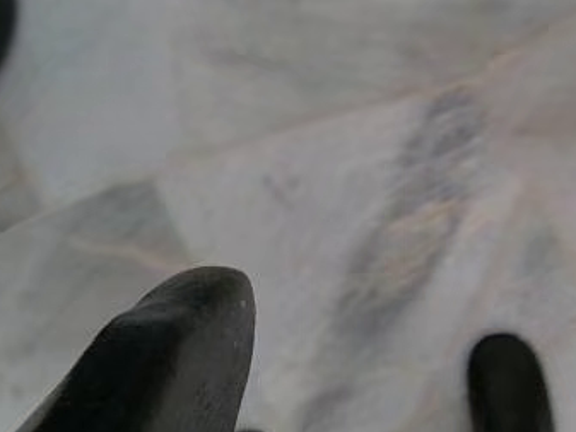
[INFO] which farther the spot at 243,320 vs the spot at 190,113: the spot at 190,113
[INFO] the spot at 257,36 z distance from camera: 29 inches
[INFO] spatial distance the spot at 106,354 to the spot at 337,209: 25 inches
[INFO] more distant of the spot at 337,209 / the spot at 41,229: the spot at 41,229
[INFO] the spot at 419,175 or the spot at 106,354 in front: the spot at 106,354
[INFO] the spot at 190,113 distance from the spot at 257,36: 4 inches
